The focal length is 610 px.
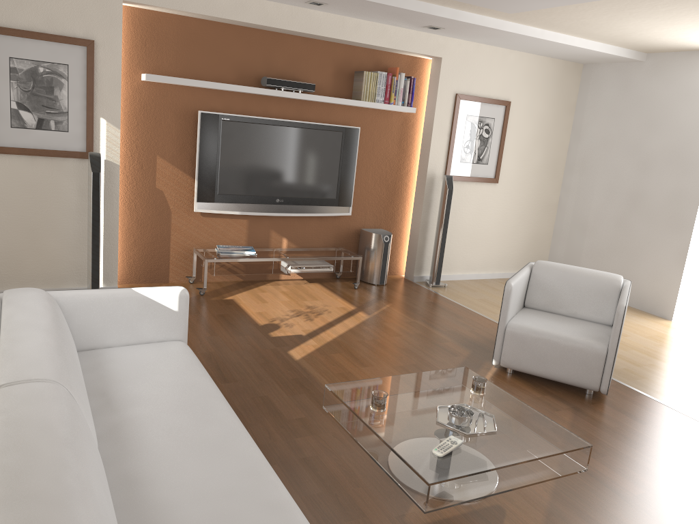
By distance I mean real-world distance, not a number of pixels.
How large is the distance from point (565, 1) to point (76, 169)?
148 inches

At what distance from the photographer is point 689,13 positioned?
14.1 ft

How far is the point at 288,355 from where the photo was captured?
13.6ft

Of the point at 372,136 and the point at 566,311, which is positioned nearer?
the point at 566,311

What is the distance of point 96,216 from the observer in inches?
183

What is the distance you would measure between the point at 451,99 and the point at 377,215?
1.40 m

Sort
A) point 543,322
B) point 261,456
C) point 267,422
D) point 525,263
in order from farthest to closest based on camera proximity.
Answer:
1. point 525,263
2. point 543,322
3. point 267,422
4. point 261,456

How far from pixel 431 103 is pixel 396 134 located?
1.54ft

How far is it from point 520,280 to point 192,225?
2940mm

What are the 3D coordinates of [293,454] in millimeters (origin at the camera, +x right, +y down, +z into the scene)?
(-269, 933, 2929)

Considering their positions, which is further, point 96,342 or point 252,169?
point 252,169

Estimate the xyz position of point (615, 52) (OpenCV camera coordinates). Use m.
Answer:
(2.64, -2.07, 6.00)

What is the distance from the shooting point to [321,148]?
5.81 metres

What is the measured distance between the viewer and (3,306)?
8.30 ft

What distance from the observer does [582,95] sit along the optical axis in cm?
693

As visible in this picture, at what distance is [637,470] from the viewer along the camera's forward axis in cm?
312

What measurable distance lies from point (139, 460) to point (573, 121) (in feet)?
21.0

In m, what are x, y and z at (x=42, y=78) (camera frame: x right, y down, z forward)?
(-2.25, -1.35, 4.45)

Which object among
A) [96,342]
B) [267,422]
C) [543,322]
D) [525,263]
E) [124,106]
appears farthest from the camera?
[525,263]

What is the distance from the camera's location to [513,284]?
409 cm

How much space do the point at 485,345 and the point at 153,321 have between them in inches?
105

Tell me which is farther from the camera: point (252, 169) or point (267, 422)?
point (252, 169)

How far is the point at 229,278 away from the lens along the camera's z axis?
579 centimetres
